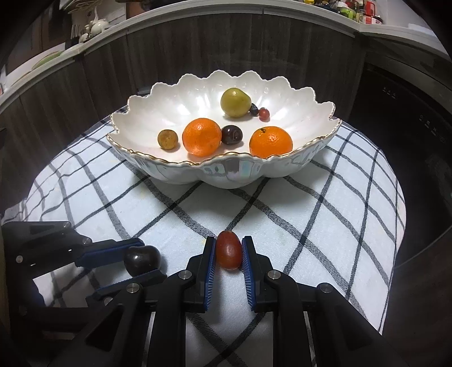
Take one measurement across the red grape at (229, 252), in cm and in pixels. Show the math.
Real span ≈ 2.9 cm
Opposite edges: (229, 230), (229, 270)
Apparent span = 270 - 230 = 40 px
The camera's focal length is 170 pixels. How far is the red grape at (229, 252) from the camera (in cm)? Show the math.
Distance = focal length * real span / apparent span = 170 * 2.9 / 40 = 12.3 cm
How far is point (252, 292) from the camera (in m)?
0.07
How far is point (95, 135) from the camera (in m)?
0.27
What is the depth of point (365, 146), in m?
0.22
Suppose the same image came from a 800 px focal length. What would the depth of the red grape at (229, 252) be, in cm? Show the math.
Distance = focal length * real span / apparent span = 800 * 2.9 / 40 = 58.0 cm
